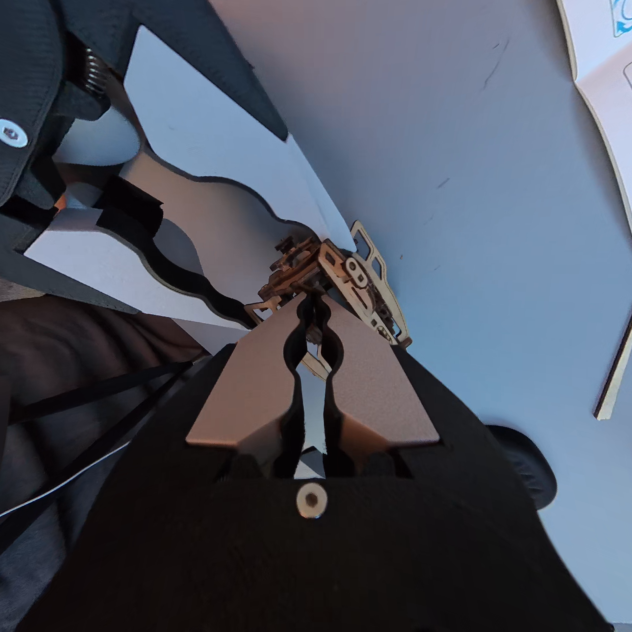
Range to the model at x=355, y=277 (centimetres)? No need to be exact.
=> I'd say 12 cm.
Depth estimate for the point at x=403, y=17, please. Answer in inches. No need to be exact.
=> 5 in, roughly.
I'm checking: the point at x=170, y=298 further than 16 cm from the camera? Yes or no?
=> No.
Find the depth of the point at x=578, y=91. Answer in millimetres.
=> Around 123 mm.
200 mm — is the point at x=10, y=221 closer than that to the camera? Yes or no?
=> Yes.
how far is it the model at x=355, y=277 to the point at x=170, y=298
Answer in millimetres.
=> Somewhere around 82 mm.
